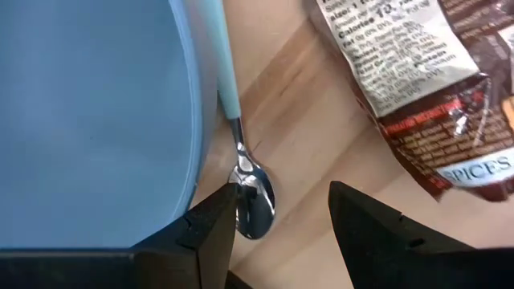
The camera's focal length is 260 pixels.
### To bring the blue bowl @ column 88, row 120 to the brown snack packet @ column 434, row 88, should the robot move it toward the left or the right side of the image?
right

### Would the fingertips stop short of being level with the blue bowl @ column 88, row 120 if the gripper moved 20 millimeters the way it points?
yes

